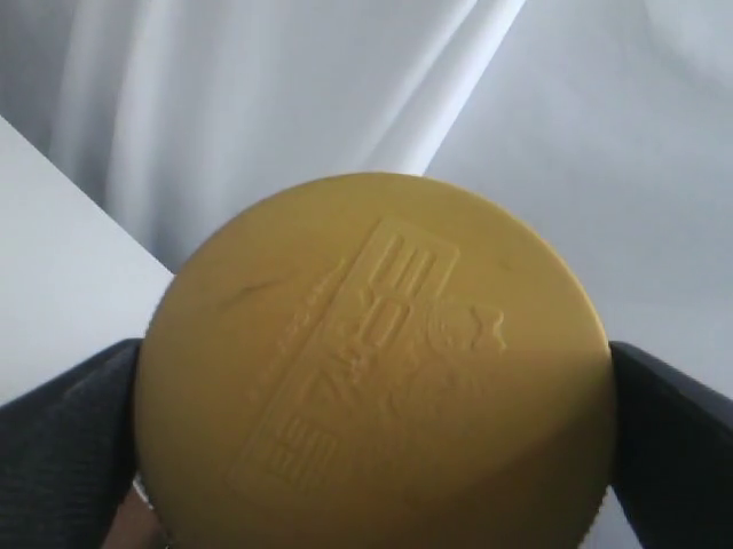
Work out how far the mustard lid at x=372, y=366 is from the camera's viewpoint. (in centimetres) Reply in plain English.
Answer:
The mustard lid at x=372, y=366 has a depth from the camera of 7.6 centimetres.
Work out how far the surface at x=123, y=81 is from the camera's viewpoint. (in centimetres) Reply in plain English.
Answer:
The surface at x=123, y=81 has a depth from the camera of 71.3 centimetres.
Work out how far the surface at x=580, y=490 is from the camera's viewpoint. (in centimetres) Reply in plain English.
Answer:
The surface at x=580, y=490 has a depth from the camera of 7.8 centimetres.
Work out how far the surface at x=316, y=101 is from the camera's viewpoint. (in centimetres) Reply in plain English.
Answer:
The surface at x=316, y=101 has a depth from the camera of 62.2 centimetres.
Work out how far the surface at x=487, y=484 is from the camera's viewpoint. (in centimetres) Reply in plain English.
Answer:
The surface at x=487, y=484 has a depth from the camera of 6.4 centimetres.
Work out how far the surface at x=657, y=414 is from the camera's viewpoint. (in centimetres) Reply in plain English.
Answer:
The surface at x=657, y=414 has a depth from the camera of 8.1 centimetres.
